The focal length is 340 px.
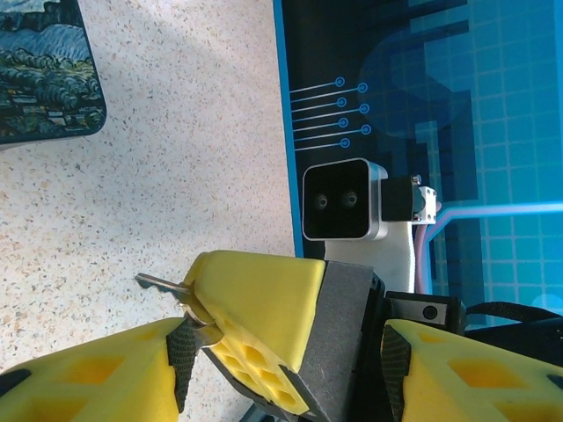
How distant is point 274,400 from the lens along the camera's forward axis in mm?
120

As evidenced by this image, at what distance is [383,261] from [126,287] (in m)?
0.20

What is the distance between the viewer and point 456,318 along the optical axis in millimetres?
138

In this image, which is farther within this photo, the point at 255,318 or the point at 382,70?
the point at 382,70

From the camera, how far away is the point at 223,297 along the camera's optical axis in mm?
100

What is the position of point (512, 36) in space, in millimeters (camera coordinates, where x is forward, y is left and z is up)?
(513, -350, 264)

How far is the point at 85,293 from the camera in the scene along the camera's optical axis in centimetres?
23.4

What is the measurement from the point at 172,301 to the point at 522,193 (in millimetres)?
522

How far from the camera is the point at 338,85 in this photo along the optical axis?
0.63 m

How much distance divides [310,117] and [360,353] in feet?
1.88

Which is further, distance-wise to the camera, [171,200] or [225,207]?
[225,207]

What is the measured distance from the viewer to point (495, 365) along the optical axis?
67 mm

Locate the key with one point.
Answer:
(160, 283)

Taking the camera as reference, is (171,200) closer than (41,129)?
No

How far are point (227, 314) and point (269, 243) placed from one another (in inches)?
16.25

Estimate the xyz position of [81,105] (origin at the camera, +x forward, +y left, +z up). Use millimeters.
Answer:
(159, 94, 49)

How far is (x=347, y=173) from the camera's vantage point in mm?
179

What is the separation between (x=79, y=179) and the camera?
23.6cm
